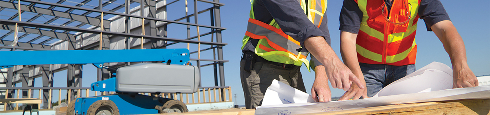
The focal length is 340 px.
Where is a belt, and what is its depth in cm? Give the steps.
Pixel: (270, 62)
Edge pixels: (243, 53), (299, 66)
Apparent size = sqrt((299 - 243)**2 + (66 - 53)**2) = 57 px
True size ~ 36.5 cm
Depth = focal length * true size / apparent size = 340 * 36.5 / 57 = 217.7 cm
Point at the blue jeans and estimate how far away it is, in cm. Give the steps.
Pixel: (383, 75)
Edge pixels: (364, 79), (414, 68)
Apparent size = sqrt((414 - 364)**2 + (79 - 68)**2) = 51 px
True size ~ 37.1 cm
Depth = focal length * true size / apparent size = 340 * 37.1 / 51 = 247.3 cm
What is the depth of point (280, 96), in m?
1.565
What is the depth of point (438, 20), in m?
2.255
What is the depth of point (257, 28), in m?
2.166
